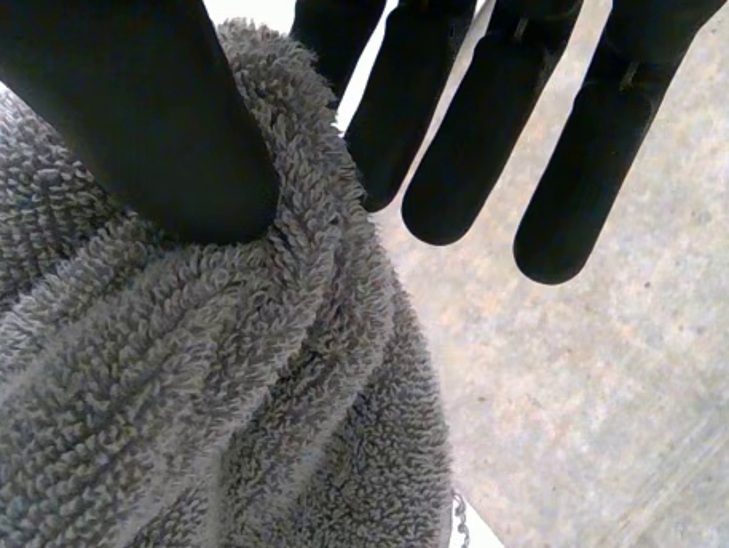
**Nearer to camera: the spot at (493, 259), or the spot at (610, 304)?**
the spot at (610, 304)

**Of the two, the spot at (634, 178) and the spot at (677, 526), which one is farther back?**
the spot at (634, 178)

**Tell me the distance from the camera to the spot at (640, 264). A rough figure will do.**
67 cm

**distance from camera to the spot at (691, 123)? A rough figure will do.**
66 cm

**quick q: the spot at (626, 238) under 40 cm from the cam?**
nope

